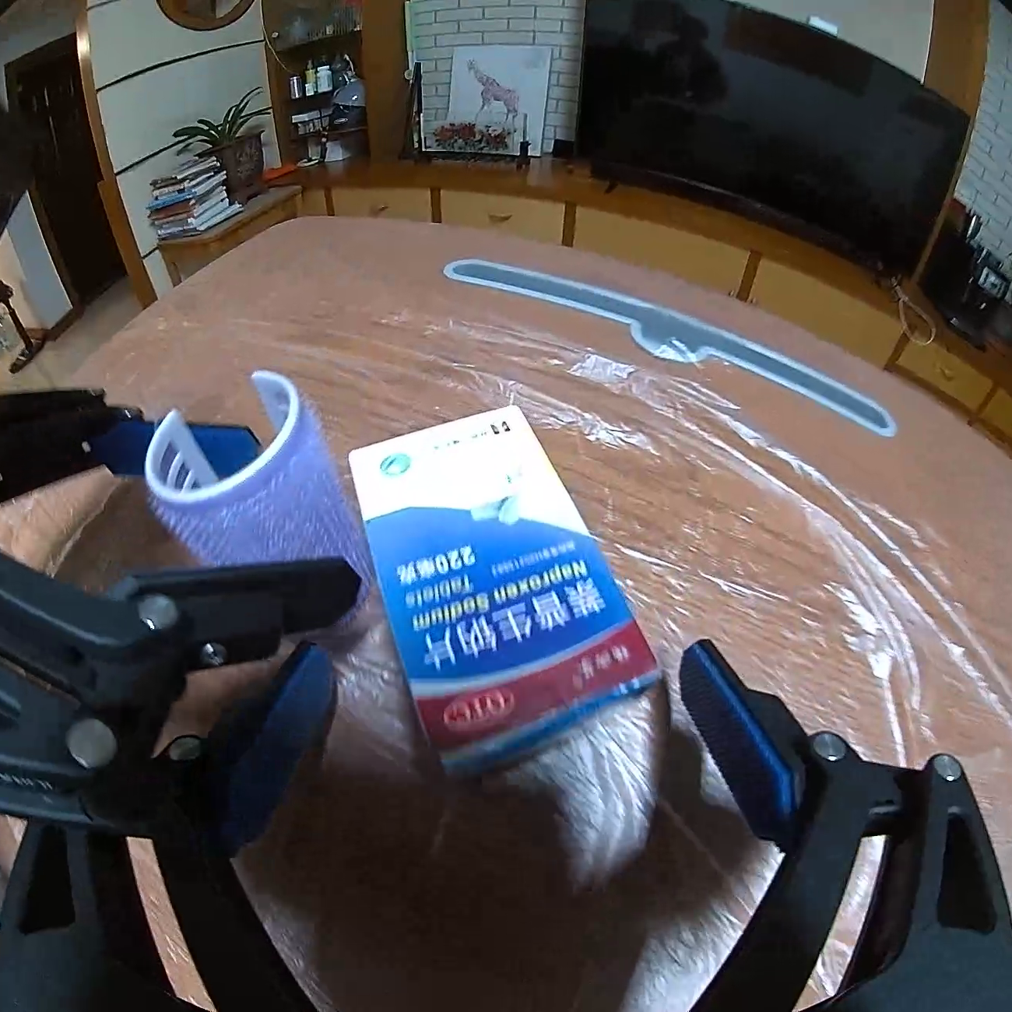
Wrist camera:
(1) teleop here, will the box near (500, 585) fit between the pads at 2 cm open?
Solution: No
(2) I want to know how far the tube near (259, 498) is from the camera. Round it.
Solution: The tube near (259, 498) sits about 9 cm away.
(3) how far between the box near (500, 585) and the tube near (259, 498)
Round it.
Solution: About 5 cm apart.
